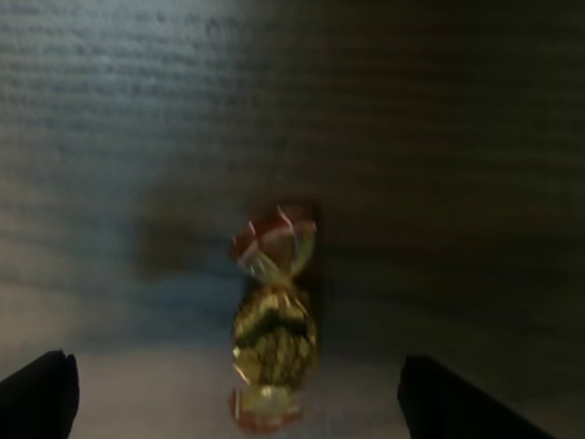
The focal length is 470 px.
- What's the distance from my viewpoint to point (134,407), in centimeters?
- ~13 cm.
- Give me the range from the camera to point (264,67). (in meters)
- ~0.09 m.
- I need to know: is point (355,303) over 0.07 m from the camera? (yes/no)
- Yes.
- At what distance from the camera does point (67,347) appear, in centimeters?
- ~12 cm.
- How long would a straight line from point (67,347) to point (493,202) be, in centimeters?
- ~11 cm.
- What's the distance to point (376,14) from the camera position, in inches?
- ~4 in.
